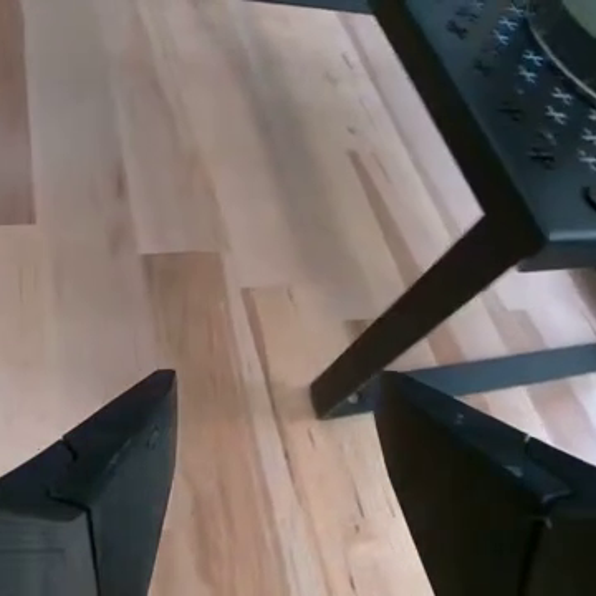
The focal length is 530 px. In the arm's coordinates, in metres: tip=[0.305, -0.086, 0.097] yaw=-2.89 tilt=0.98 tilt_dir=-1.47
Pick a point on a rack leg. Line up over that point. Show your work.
Rack leg: at (409, 315)
Where the gripper would land: (194, 512)
Gap right in the picture ~ 0.050 m
Gap up in the picture ~ 0.041 m
Picture right, in the arm's axes = (cos(yaw), sin(yaw)) = (cos(-2.89), sin(-2.89)) = (-0.969, -0.249)
Picture up, in the arm's axes = (-sin(yaw), cos(yaw)) = (0.249, -0.969)
Move = gap right * picture right + gap up * picture up = 0.050 * (-0.969, -0.249) + 0.041 * (0.249, -0.969) = (-0.038, -0.052) m
Goal = tip + move = (0.305, -0.086) + (-0.038, -0.052) = (0.267, -0.138) m
Distance to move = sqrt((-0.038)**2 + (-0.052)**2) = 0.064 m
Lined up to begin with (within 0.02 m)? 0.064 >= 0.02, so no
